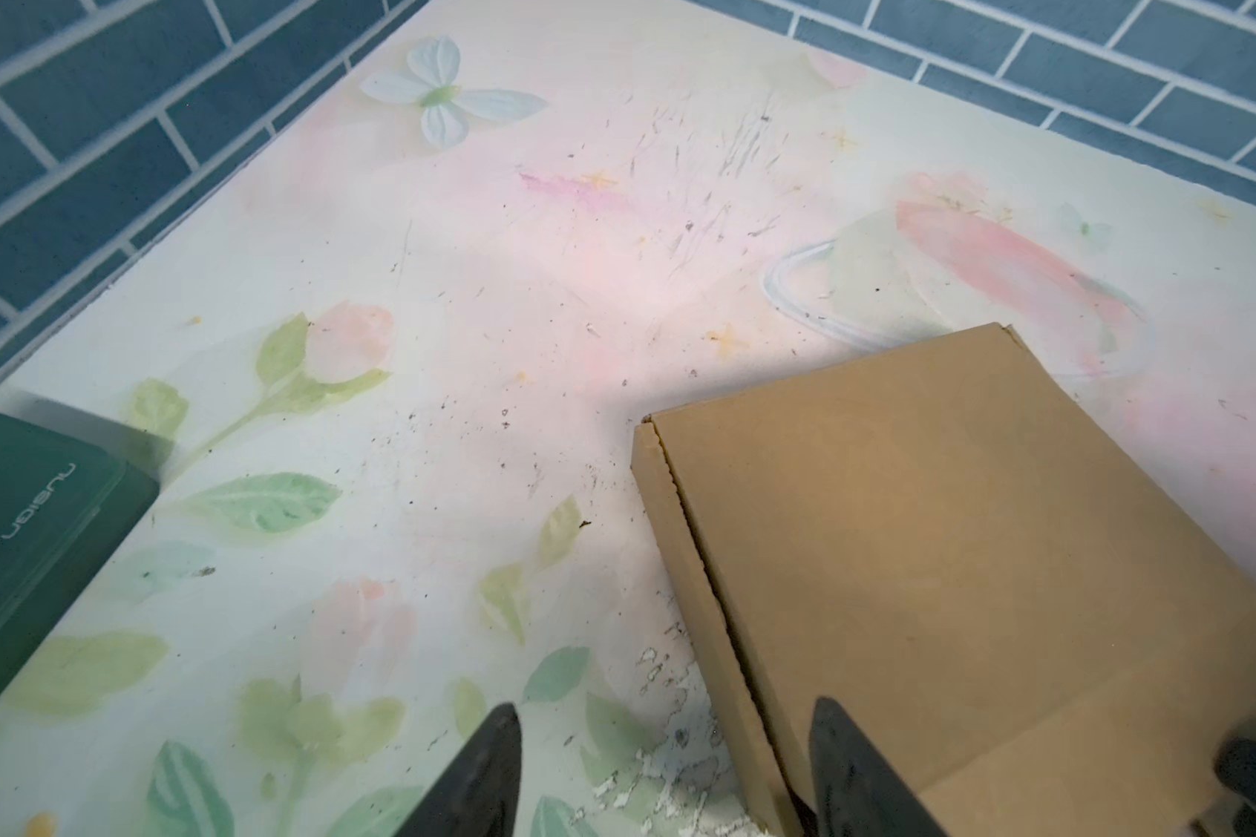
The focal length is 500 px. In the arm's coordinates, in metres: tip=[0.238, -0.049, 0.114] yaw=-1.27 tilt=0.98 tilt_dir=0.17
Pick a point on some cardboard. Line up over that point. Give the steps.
Cardboard: at (925, 553)
Where the gripper would land: (601, 726)
Offset right in the picture ≈ 0.111 m
Offset up in the picture ≈ 0.049 m
Picture right, in the arm's axes = (cos(yaw), sin(yaw)) = (cos(-1.27), sin(-1.27)) = (0.296, -0.955)
Picture up, in the arm's axes = (-sin(yaw), cos(yaw)) = (0.955, 0.296)
Move = offset right * picture right + offset up * picture up = 0.111 * (0.296, -0.955) + 0.049 * (0.955, 0.296) = (0.080, -0.092) m
Goal = tip + move = (0.238, -0.049) + (0.080, -0.092) = (0.318, -0.141) m
Length of the move = sqrt(0.080^2 + (-0.092)^2) = 0.122 m
Lined up before the move (within 0.02 m)? 0.122 >= 0.02, so no
